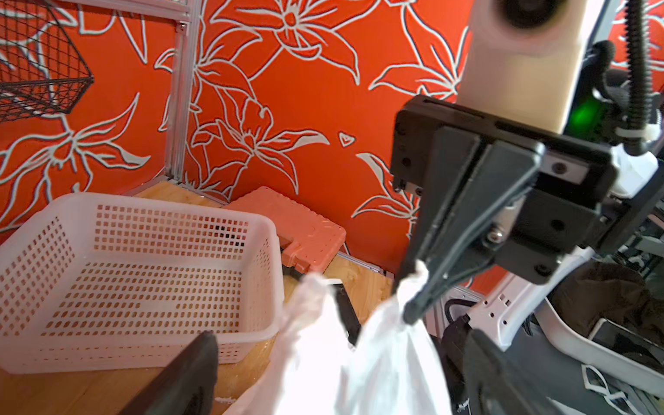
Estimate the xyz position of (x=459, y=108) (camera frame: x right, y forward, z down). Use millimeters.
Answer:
(70, 152, -51)

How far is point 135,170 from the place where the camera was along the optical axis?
73.4cm

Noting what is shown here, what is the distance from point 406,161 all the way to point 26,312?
531 mm

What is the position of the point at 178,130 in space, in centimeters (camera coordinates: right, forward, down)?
(-41.7, 79.7, -20.1)

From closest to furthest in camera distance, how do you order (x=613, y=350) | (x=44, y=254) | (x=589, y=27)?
1. (x=589, y=27)
2. (x=44, y=254)
3. (x=613, y=350)

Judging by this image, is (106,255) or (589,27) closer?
(589,27)

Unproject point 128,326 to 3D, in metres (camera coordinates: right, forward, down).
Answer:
(-0.303, 0.464, 0.165)

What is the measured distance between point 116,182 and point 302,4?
0.573m

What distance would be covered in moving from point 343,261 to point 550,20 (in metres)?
0.667

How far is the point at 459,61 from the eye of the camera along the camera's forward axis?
58.7cm

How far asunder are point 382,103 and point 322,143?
17.7cm

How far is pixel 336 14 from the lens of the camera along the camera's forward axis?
1.981 ft

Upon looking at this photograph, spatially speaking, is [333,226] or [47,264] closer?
[47,264]

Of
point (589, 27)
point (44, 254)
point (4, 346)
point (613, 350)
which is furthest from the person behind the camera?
point (613, 350)

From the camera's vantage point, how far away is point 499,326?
46.3 centimetres

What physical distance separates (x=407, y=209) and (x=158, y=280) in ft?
1.840

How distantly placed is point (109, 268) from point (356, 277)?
1.580ft

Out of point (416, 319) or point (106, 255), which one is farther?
point (106, 255)

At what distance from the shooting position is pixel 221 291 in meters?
0.559

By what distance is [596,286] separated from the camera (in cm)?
68.9

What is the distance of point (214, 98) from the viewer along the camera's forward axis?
751 mm

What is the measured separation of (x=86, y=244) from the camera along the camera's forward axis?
0.522 metres

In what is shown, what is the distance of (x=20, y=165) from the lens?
48.8cm
